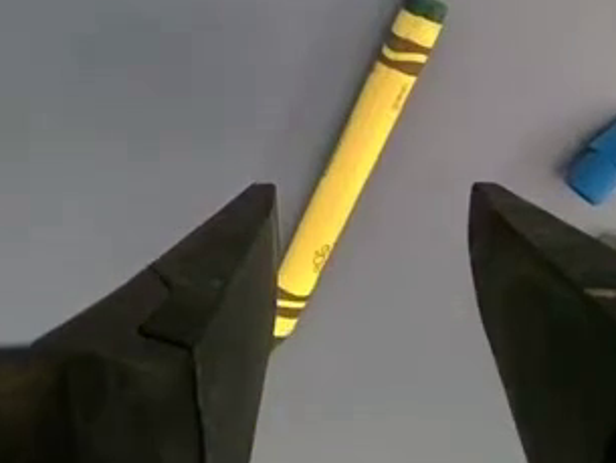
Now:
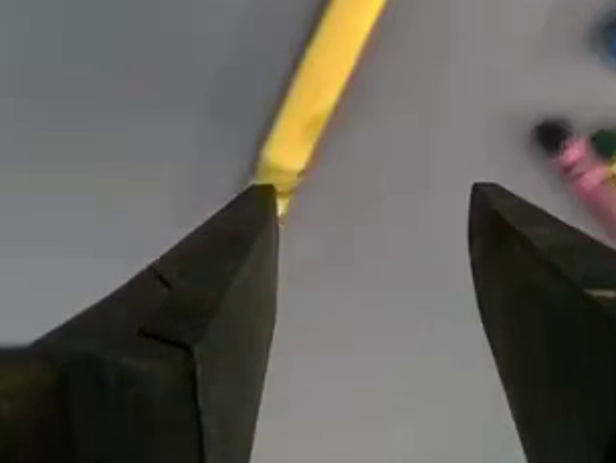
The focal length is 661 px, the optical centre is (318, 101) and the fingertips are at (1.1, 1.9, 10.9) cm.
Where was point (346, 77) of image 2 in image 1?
[349, 213]
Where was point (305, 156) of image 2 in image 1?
[312, 283]
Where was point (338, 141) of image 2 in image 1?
[343, 269]
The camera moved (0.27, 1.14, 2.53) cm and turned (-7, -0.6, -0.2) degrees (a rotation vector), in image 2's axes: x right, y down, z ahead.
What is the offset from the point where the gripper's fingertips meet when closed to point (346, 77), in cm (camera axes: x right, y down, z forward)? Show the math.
Match in image 1: (349, 213)
Lens distortion: small
Corrected for the turn = (349, 213) rotated by (7, 0.6, 0.2) degrees = (355, 131)
Disparity in y = 131 - 77 = 54 px
Pixels from centre = 131 - 101 = 30 px
Depth = (focal length * move down - pixels from centre * move ahead) / disparity = (661 * 1.14 - 30 * 2.53) / 54 = (753.54 - 75.9) / 54 = 677.64 / 54 = 12.5 cm
Right of the camera = (x - centre x) * depth / focal length = (346 - 318) * 12.5 / 661 = 0.5 cm
Down from the camera = (y - centre y) * depth / focal length = (77 - 101) * 12.5 / 661 = -0.5 cm
From the fingertips = (right, down, depth) - fingertips = (0.5, -0.5, 12.5) - (1.1, 1.9, 10.9) = (-0.6, -2.4, 1.6) cm
If I closed now, would that point be between the fingertips? no
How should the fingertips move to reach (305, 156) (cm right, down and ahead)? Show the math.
Match in image 1: (312, 283)
Lens distortion: small
Corrected for the turn = (312, 283) rotated by (7, 0.6, 0.2) degrees = (319, 199)
Disparity in y = 199 - 156 = 43 px
Pixels from centre = 199 - 101 = 98 px
Depth = (focal length * move down - pixels from centre * move ahead) / disparity = (661 * 1.14 - 98 * 2.53) / 43 = (753.54 - 247.94) / 43 = 505.6 / 43 = 11.8 cm
Right of the camera = (x - centre x) * depth / focal length = (305 - 318) * 11.8 / 661 = -0.2 cm
Down from the camera = (y - centre y) * depth / focal length = (156 - 101) * 11.8 / 661 = 1.0 cm
From the fingertips = (right, down, depth) - fingertips = (-0.2, 1.0, 11.8) - (1.1, 1.9, 10.9) = (-1.3, -0.9, 0.9) cm
If I closed now, would that point be between the fingertips? maybe
